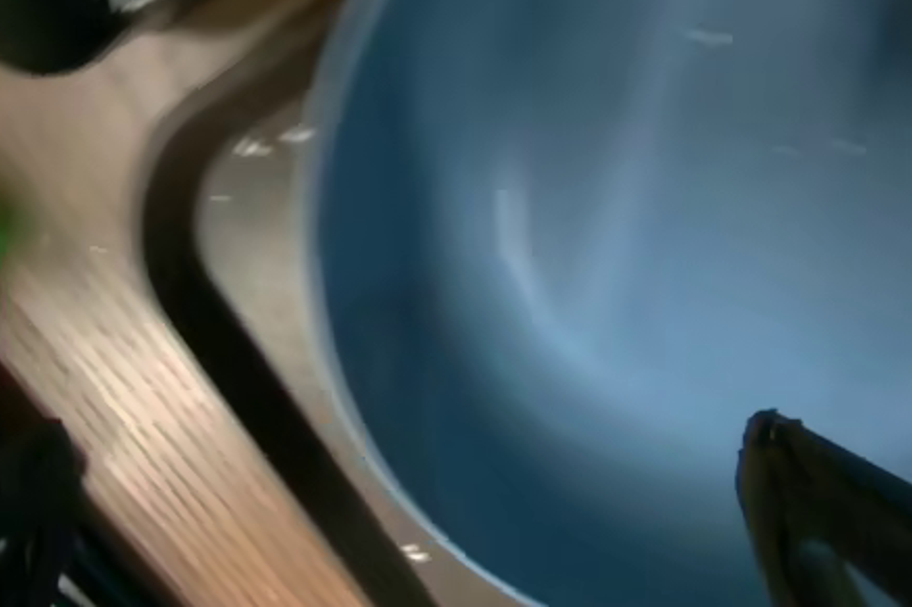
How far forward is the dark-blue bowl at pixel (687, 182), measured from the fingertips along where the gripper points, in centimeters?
about 8.9 cm
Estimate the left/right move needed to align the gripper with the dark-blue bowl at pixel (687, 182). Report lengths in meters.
right 0.074 m
